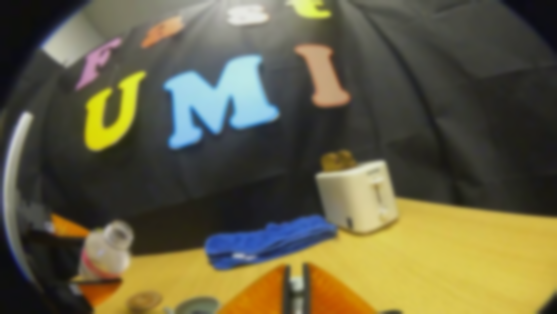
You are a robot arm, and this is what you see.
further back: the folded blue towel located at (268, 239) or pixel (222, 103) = Pixel (222, 103).
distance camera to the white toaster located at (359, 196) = 0.404 m.
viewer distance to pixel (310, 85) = 0.742 m.
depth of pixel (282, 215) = 0.651 m.
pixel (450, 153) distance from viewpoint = 0.457 m.
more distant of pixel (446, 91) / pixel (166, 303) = Pixel (446, 91).
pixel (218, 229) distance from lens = 0.620 m.
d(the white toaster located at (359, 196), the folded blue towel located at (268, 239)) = 0.263 m.
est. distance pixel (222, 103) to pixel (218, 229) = 0.500 m.
